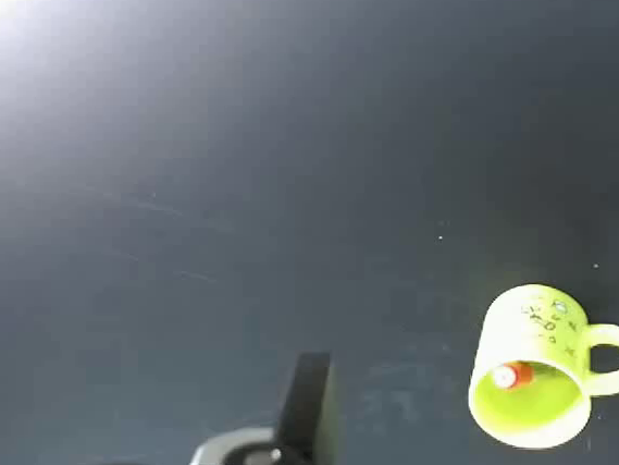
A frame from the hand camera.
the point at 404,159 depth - 59.7 centimetres
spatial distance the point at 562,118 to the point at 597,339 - 17.3 centimetres
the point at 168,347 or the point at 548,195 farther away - the point at 168,347
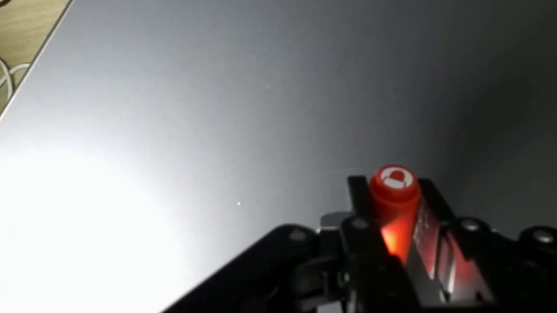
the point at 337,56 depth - 18.9 centimetres
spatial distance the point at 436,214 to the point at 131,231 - 16.3 centimetres
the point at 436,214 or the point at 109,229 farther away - the point at 109,229
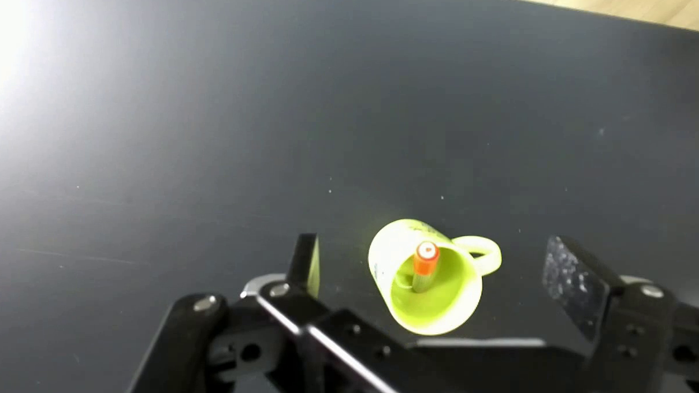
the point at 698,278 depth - 52.0 centimetres
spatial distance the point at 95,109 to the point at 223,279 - 20.0 centimetres
